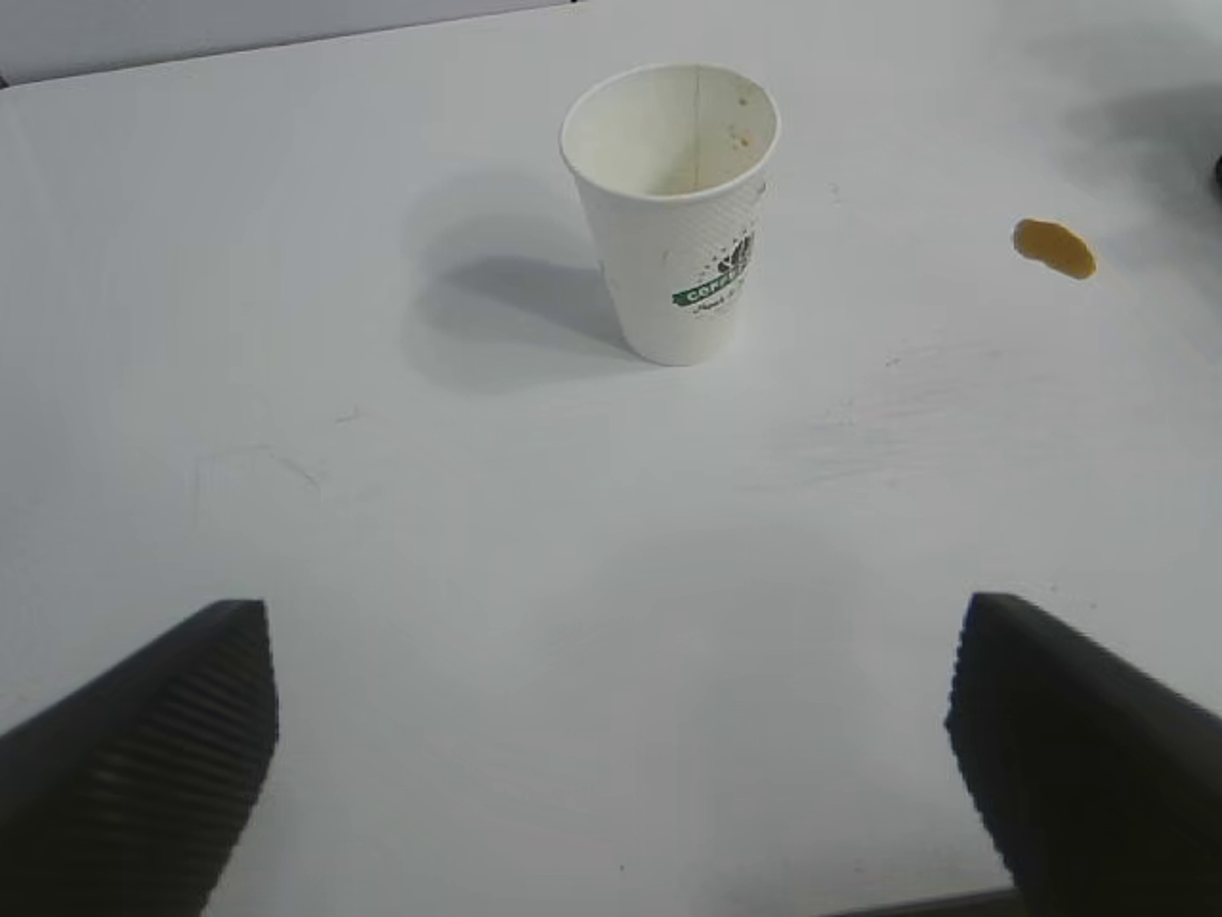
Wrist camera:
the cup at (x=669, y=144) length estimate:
12.5 centimeters
